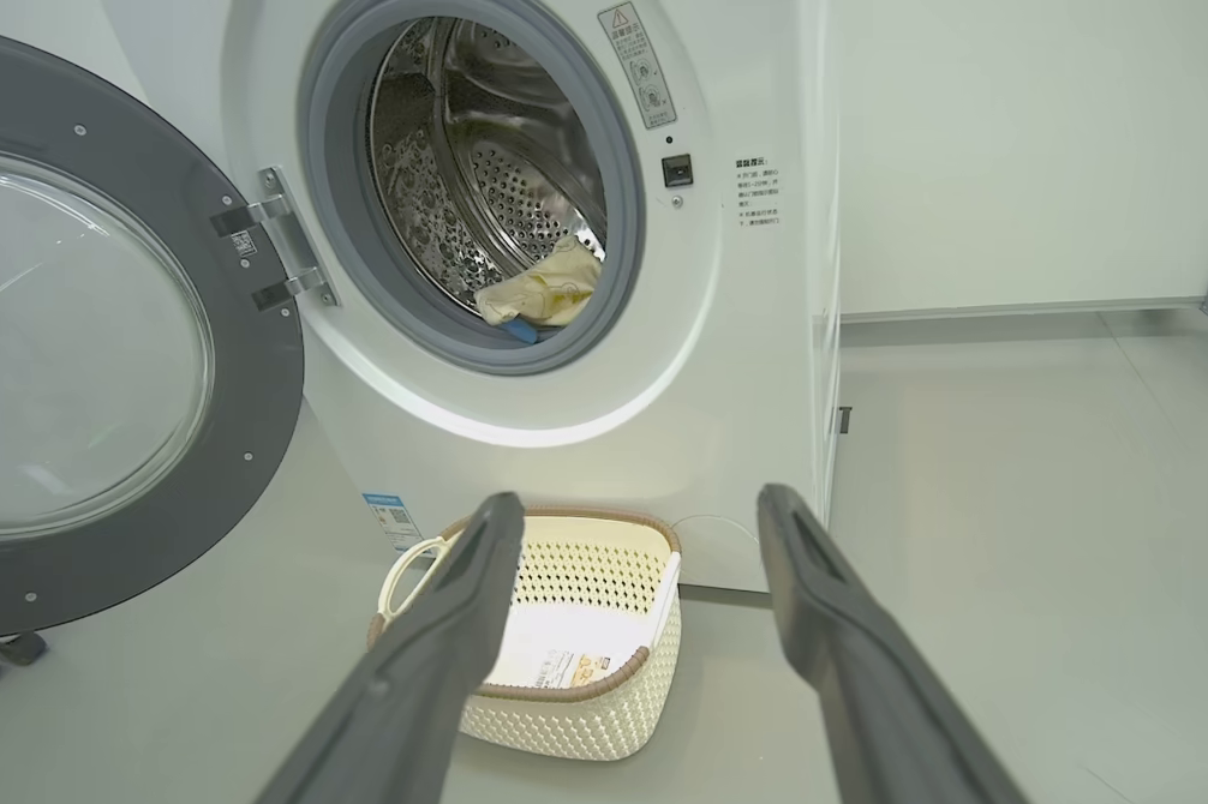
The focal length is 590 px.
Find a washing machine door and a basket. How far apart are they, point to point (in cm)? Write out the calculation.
Washing machine door: pixel (43, 347), depth ≈ 43.8 cm
Basket: pixel (594, 577), depth ≈ 69.1 cm
Gap across the image ≈ 47.2 cm
Depth gap = 69.1 - 43.8 = 25.3 cm
Distance = sqrt(gap across the image^2 + depth gap^2) = sqrt(47.2^2 + 25.3^2) = 53.6 cm
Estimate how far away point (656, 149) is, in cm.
44.5
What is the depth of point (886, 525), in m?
0.747
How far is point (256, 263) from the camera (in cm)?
55.6
